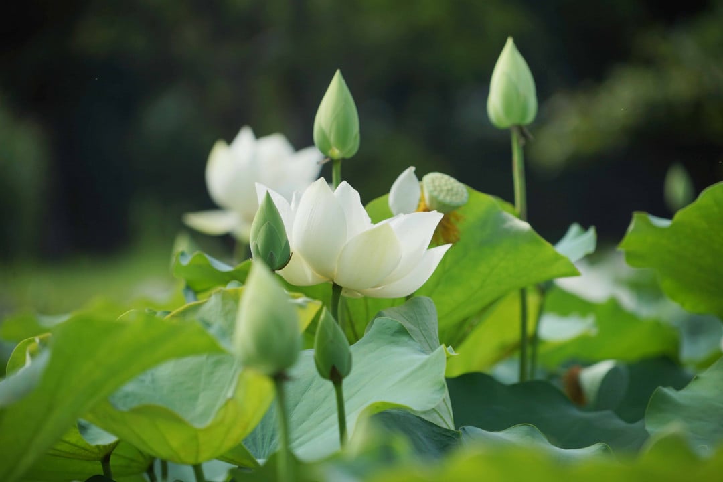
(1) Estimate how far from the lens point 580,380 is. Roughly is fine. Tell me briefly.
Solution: 1.42 m, roughly.
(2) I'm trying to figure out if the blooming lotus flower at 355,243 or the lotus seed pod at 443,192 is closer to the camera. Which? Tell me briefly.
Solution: The blooming lotus flower.
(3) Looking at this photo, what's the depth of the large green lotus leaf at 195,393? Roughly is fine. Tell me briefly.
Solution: Somewhere near 0.97 m.
